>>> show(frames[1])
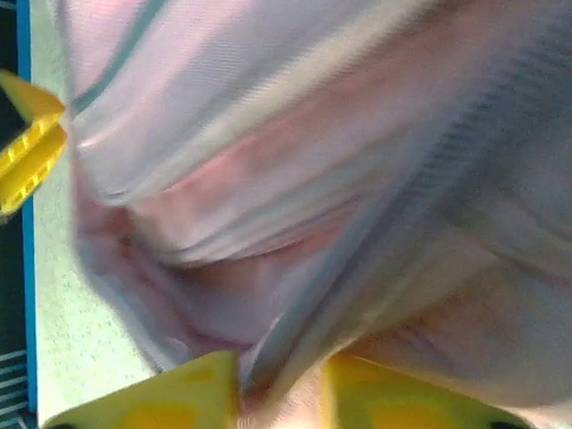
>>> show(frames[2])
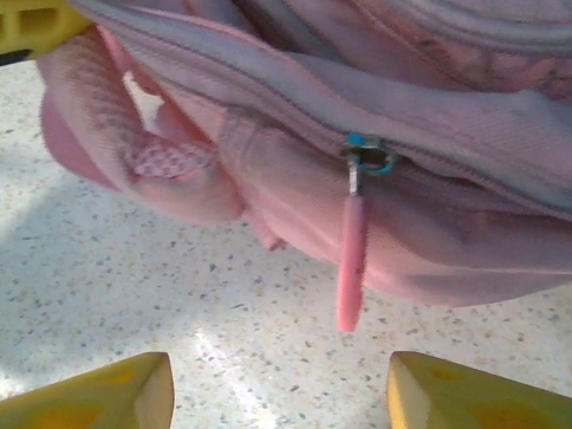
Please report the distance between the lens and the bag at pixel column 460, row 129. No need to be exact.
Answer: 10 cm
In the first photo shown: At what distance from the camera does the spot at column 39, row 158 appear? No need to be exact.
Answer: 28 cm
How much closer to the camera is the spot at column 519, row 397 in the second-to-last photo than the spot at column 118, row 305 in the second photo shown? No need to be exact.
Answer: 15 cm
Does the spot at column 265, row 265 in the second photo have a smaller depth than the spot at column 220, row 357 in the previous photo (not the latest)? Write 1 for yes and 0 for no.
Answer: 0
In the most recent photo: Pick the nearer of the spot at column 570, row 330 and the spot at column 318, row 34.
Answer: the spot at column 318, row 34
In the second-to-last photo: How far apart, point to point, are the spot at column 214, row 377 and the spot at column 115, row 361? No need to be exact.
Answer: 35 cm
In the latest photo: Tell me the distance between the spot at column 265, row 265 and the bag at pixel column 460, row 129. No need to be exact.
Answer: 15 cm
